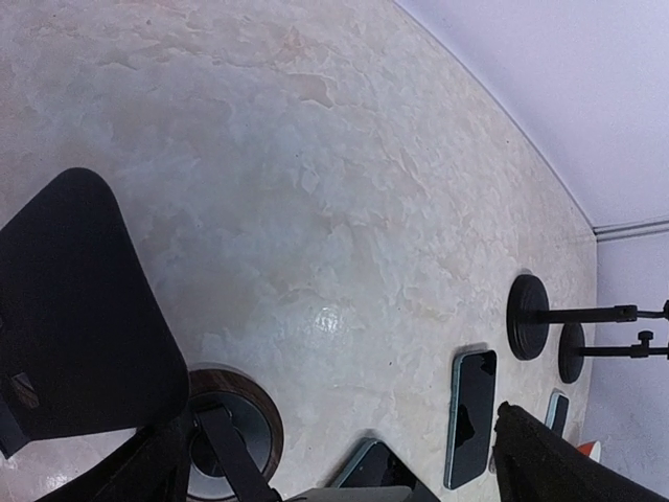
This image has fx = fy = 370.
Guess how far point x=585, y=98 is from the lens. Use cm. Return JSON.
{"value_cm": 43.5}
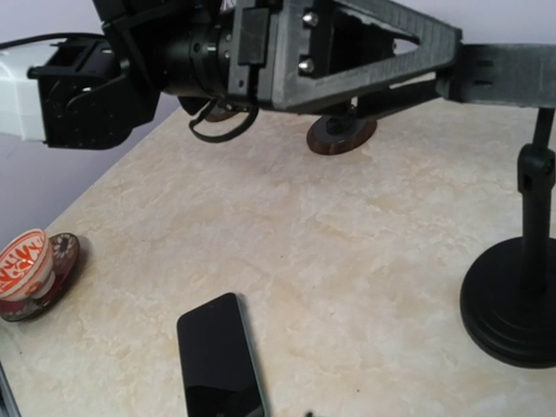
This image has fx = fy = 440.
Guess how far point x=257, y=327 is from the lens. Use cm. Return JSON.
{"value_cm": 40.5}
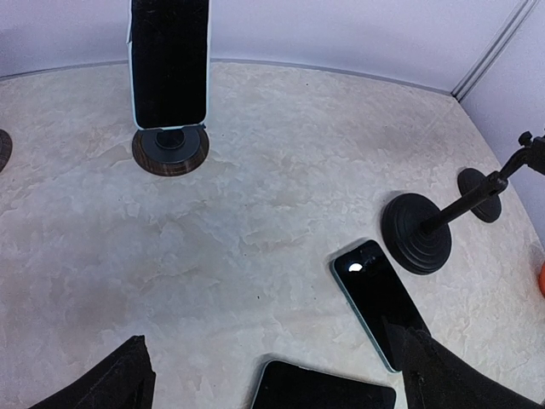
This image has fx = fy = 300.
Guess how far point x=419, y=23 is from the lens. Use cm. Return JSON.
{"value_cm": 50.2}
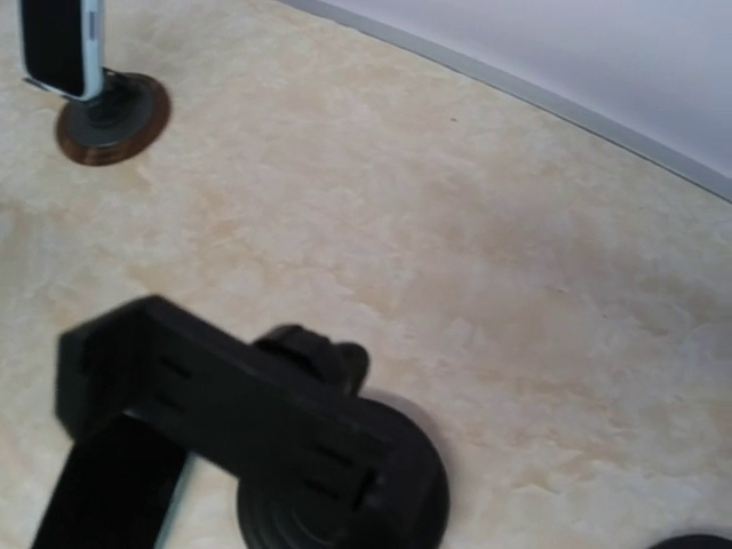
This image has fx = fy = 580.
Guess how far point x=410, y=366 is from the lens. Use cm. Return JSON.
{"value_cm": 34.1}
